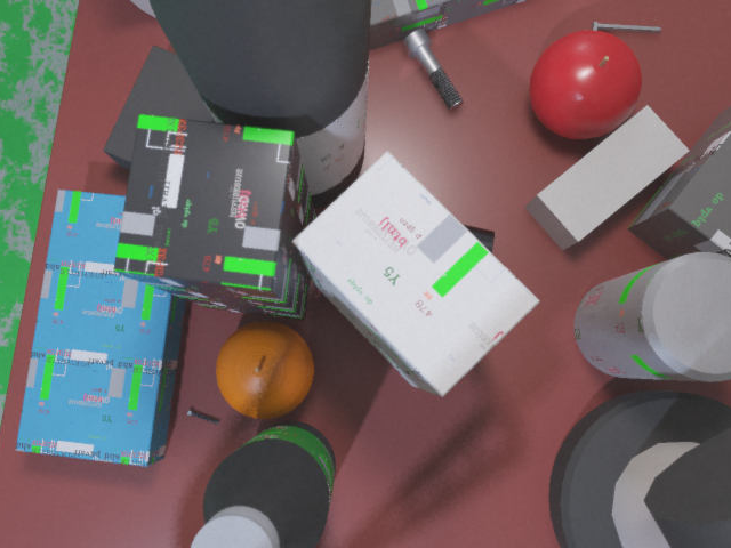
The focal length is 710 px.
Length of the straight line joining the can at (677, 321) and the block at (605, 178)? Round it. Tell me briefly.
roughly 13 cm

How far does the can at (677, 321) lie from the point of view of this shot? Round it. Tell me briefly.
That's 37 cm.

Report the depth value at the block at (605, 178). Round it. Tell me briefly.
Approximately 47 cm.

